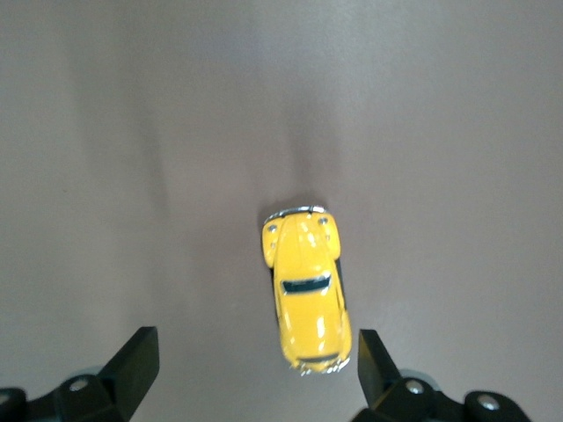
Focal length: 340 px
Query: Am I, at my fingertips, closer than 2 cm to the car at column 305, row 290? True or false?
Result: false
